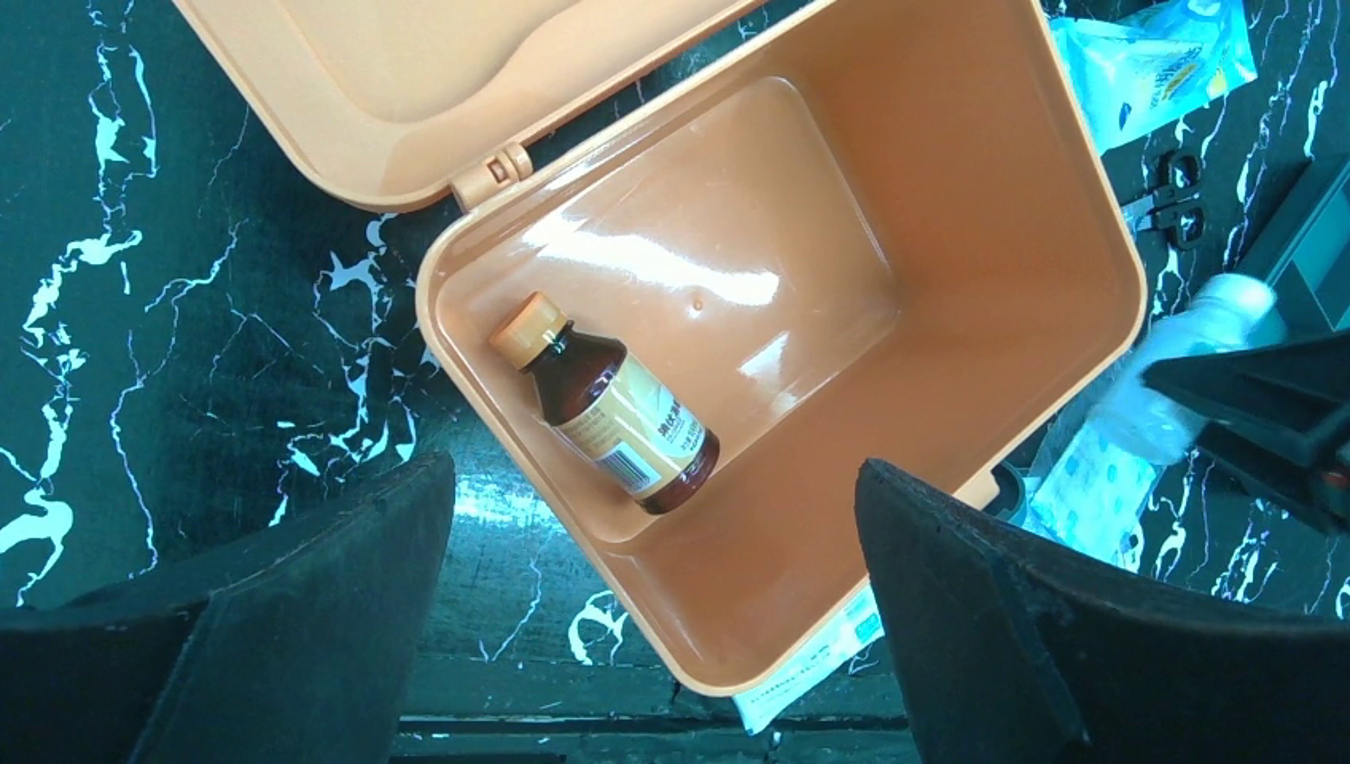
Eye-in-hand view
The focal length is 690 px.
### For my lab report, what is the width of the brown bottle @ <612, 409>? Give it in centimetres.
Around 4.1 centimetres, I'd say.

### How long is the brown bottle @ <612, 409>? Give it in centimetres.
It measures roughly 10.0 centimetres.

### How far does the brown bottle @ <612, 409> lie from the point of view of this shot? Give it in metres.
About 0.262 metres.

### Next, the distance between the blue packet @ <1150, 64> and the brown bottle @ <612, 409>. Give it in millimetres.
About 350 millimetres apart.

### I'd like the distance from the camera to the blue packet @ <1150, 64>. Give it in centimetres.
It's 36.4 centimetres away.

